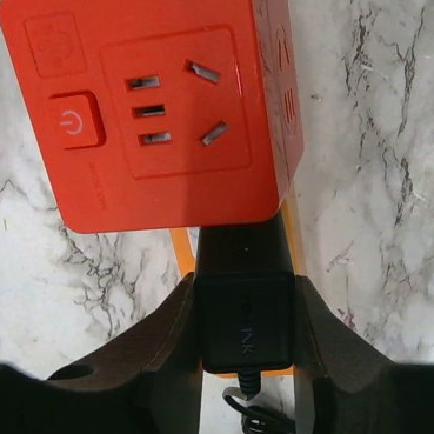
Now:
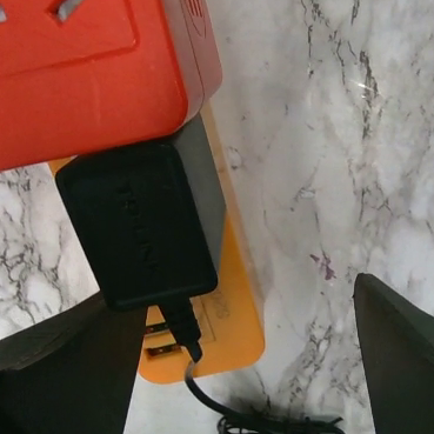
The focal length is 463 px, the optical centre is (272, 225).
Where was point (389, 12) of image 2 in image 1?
[431, 131]
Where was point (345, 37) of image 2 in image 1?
[391, 145]
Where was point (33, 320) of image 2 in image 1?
[110, 318]
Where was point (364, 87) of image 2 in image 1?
[401, 186]
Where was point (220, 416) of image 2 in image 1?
[243, 423]
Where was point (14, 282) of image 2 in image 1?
[101, 288]
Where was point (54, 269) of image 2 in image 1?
[133, 284]
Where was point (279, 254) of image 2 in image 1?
hidden
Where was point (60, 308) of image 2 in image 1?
[132, 314]
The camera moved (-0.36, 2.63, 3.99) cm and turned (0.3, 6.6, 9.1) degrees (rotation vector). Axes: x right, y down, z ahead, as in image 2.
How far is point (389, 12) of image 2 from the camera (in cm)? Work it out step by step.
Same point in image 1: (431, 131)
Lens distortion: small
Without the rotation = (431, 131) rotated by (-0.3, -6.6, -9.1) degrees = (358, 117)
Parallax in y = 117 - 12 = 105 px
Pixels from centre = 117 - 225 = -108 px
Depth = (focal length * move down - pixels from centre * move ahead) / parallax = (463 * 2.63 - (-108) * 3.99) / 105 = (1217.69 - (-430.92)) / 105 = 1648.61 / 105 = 15.7 cm
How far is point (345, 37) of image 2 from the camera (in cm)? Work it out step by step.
Same point in image 1: (391, 145)
Lens distortion: small
Without the rotation = (391, 145) rotated by (-0.3, -6.6, -9.1) degrees = (322, 136)
Parallax in y = 136 - 37 = 99 px
Pixels from centre = 136 - 225 = -89 px
Depth = (focal length * move down - pixels from centre * move ahead) / parallax = (463 * 2.63 - (-89) * 3.99) / 99 = (1217.69 - (-355.11)) / 99 = 1572.8 / 99 = 15.9 cm
